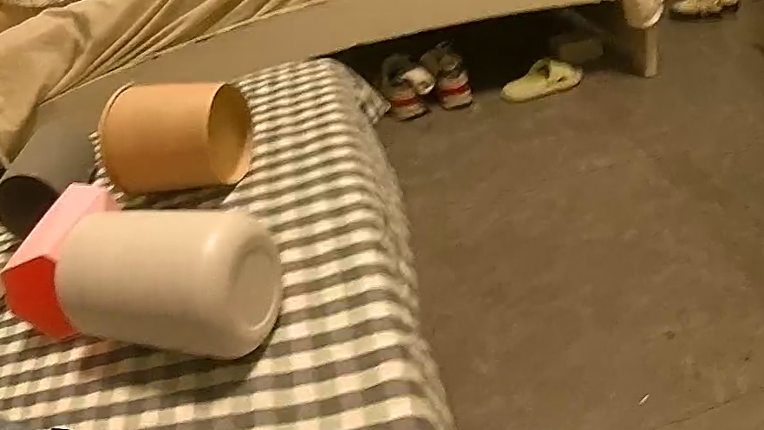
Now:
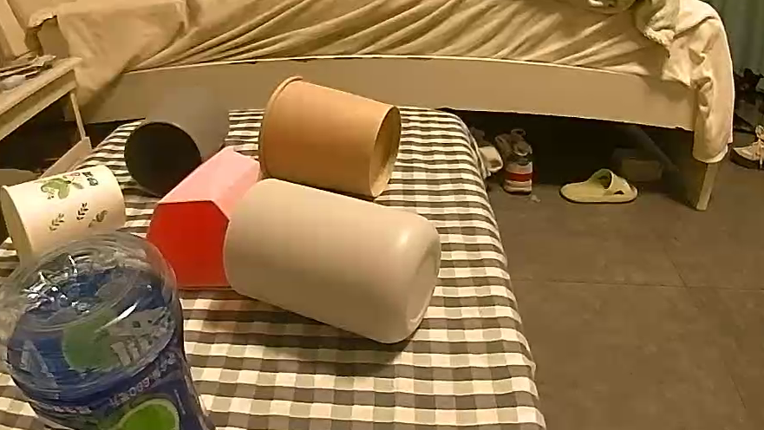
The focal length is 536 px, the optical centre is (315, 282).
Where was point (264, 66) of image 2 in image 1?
[167, 57]
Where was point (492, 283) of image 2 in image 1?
[356, 252]
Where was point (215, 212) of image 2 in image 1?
[49, 265]
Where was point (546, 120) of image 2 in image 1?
[466, 27]
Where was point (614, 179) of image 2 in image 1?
[553, 66]
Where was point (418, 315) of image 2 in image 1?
[267, 316]
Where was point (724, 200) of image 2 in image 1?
[673, 61]
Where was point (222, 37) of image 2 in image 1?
[119, 42]
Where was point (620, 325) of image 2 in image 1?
[592, 217]
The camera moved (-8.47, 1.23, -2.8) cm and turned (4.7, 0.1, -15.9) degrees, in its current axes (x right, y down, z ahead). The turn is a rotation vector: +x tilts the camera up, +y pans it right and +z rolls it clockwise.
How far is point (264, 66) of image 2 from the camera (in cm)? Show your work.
Same point in image 1: (167, 57)
Lens distortion: too large to triangulate
Depth ~ 124.6 cm
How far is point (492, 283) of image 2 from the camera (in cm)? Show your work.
Same point in image 1: (356, 252)
Lens distortion: small
With the camera's turn undone = (356, 252) rotated by (-4.7, -0.1, 15.9) degrees = (356, 308)
Disparity in x = 356 - 492 = -136 px
Pixels from centre = 356 - 315 = 41 px
Depth = (focal length * move right - pixels from centre * move ahead) / disparity = (536 * (-8.47) - 41 * (-2.8)) / (-136) = (-4539.92 - (-114.8)) / (-136) = -4425.12 / (-136) = 32.5 cm
